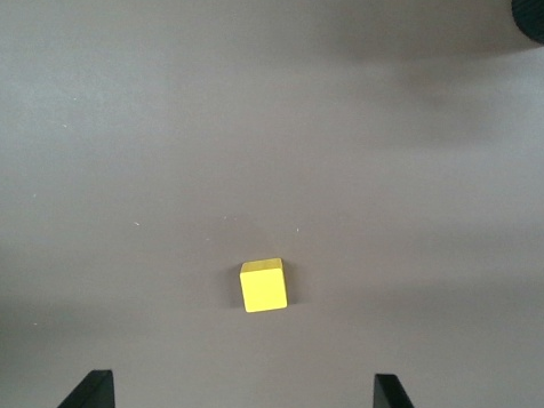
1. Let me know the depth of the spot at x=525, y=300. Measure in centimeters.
55.7
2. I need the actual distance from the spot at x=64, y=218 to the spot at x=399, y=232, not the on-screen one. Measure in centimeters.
41.8
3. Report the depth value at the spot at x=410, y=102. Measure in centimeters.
52.6
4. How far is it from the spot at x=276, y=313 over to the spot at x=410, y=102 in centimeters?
30.9
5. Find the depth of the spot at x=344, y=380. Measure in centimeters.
57.8
